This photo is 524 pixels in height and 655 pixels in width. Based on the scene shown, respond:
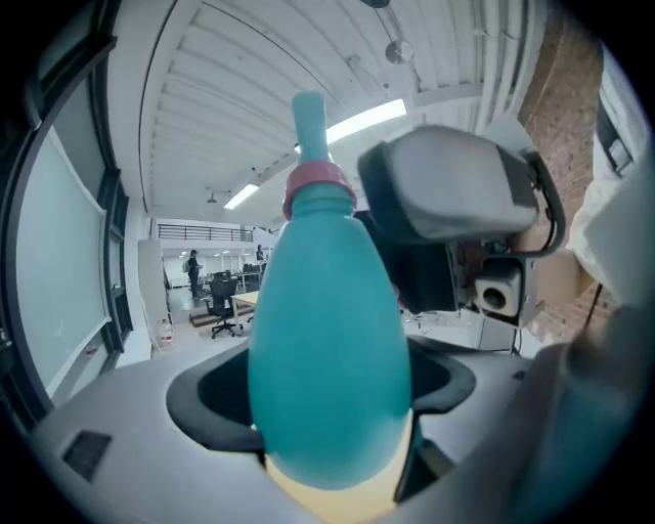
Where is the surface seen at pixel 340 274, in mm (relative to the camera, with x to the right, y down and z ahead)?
(7, 6, 73)

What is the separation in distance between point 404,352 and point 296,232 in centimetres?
9.0

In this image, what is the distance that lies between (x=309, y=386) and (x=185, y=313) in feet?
16.461

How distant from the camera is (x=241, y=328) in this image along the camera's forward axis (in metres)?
2.854

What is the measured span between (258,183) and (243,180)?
0.310 metres

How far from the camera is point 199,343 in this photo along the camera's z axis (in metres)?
2.084

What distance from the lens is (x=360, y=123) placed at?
1.189m

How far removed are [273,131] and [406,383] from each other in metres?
2.383

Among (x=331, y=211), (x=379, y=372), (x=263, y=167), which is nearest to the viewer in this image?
(x=379, y=372)

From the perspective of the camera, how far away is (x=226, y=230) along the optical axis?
4.278 metres

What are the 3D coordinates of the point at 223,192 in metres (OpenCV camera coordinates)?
(-2.183, -1.476, 2.777)

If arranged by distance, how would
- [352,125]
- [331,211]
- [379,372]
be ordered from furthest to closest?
1. [352,125]
2. [331,211]
3. [379,372]

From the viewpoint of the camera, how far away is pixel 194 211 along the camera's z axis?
310.8 cm

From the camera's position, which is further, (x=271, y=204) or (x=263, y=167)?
(x=271, y=204)

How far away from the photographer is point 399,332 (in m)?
0.075

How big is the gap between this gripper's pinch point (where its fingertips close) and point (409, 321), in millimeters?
3203

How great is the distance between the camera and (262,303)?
7.9 centimetres

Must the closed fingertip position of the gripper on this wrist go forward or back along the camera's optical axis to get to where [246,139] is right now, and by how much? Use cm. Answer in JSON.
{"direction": "forward", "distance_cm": 147.7}

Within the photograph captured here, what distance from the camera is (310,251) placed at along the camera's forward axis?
0.077m

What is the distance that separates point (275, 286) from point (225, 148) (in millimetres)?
2645

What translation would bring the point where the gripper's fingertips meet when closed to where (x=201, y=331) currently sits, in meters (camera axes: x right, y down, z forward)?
(-2.637, 1.406, 2.451)

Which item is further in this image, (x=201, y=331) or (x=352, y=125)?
(x=201, y=331)

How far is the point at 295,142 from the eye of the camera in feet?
5.929

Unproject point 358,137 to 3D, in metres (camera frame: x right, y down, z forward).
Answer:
(0.444, -1.696, 1.742)

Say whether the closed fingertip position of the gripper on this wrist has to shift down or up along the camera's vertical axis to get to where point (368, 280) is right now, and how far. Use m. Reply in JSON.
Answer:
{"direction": "up", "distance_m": 0.044}

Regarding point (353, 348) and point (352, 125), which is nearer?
point (353, 348)
